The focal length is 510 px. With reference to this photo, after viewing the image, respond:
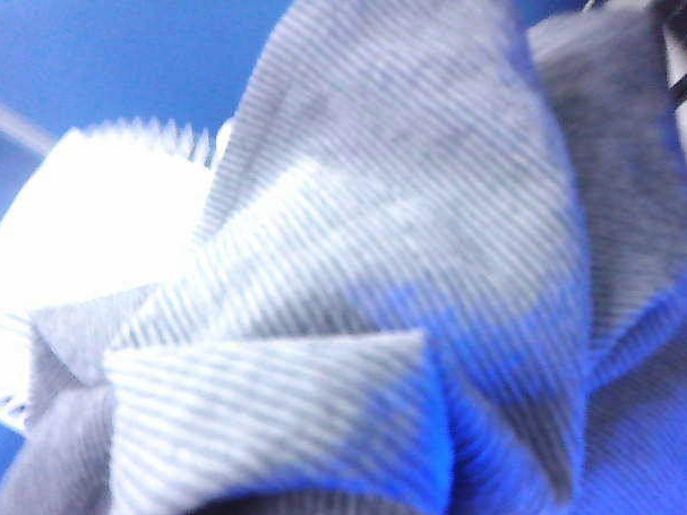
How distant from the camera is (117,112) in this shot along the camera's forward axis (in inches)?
18.99

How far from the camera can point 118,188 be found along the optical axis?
0.926 ft

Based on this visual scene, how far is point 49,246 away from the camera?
0.259 m

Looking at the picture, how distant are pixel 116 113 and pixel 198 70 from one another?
0.097 meters

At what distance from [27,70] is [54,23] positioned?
0.059m

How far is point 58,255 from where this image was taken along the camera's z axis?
0.842ft

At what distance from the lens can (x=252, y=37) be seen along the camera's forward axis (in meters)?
0.423

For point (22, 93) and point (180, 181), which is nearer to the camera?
point (180, 181)

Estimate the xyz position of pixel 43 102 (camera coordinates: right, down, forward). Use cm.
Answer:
(-27.4, -14.2, 47.7)

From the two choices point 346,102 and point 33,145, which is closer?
point 346,102

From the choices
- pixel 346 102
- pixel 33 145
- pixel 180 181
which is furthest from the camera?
pixel 33 145

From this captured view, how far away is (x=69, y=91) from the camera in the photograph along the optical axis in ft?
1.532

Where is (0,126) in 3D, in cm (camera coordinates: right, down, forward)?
(-31.8, -12.2, 48.3)

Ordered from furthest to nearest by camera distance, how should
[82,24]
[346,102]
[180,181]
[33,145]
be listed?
[33,145] > [82,24] > [180,181] > [346,102]

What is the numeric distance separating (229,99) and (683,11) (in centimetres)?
34.3

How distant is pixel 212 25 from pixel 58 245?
0.791 feet

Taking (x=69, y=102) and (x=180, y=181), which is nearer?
(x=180, y=181)

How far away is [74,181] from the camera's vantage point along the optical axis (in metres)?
0.278

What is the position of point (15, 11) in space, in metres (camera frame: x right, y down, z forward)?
(-0.263, -0.197, 0.416)

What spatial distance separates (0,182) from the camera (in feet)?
1.539

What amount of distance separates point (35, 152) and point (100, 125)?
0.233ft

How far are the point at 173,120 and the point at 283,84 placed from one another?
433 millimetres

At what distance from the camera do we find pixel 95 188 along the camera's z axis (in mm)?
279
